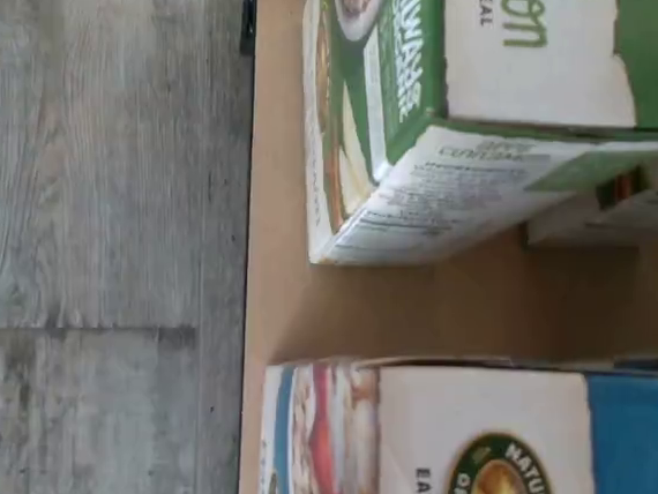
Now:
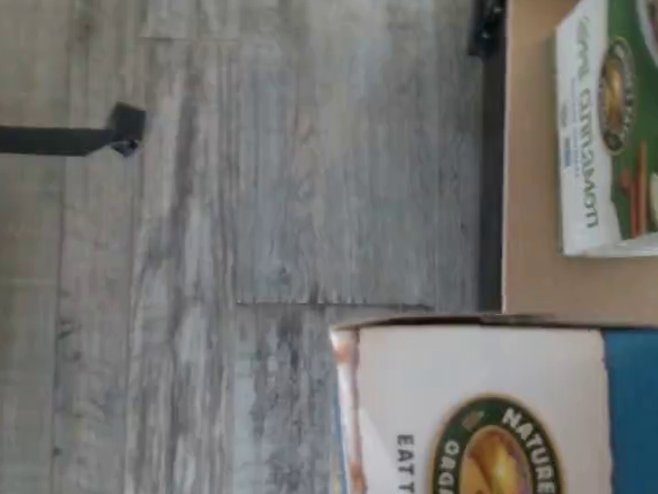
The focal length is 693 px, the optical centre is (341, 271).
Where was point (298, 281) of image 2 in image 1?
[34, 300]
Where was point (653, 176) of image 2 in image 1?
[340, 150]
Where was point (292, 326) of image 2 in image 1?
[24, 354]
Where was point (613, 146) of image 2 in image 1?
[322, 126]
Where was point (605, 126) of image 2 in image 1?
[319, 106]
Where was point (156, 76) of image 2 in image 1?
out of view
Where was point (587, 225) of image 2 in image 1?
[316, 224]
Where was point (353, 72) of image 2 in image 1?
[111, 65]
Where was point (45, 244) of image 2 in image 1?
out of view
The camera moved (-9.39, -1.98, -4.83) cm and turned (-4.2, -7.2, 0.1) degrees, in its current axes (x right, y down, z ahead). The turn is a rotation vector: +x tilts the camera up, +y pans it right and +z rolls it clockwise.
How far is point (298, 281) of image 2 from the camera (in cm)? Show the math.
Match in image 1: (34, 300)
Lens distortion: small
Without the rotation = (34, 300) rotated by (4.2, 7.2, -0.1) degrees = (133, 249)
Disparity in x = 133 - 298 = -165 px
Pixels from centre = 133 - 341 = -208 px
Depth = (focal length × move right - pixels from centre × move ahead) / disparity = (693 × (-9.39) - (-208) × (-4.83)) / (-165) = (-6507.27 - 1004.64) / (-165) = -7511.91 / (-165) = 45.5 cm
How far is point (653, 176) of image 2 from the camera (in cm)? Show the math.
Match in image 1: (340, 150)
Lens distortion: small
Without the rotation = (340, 150) rotated by (4.2, 7.2, -0.1) degrees = (428, 96)
Disparity in x = 428 - 653 = -225 px
Pixels from centre = 428 - 341 = 87 px
Depth = (focal length × move right - pixels from centre × move ahead) / disparity = (693 × (-9.39) - 87 × (-4.83)) / (-225) = (-6507.27 - (-420.21)) / (-225) = -6087.06 / (-225) = 27.1 cm
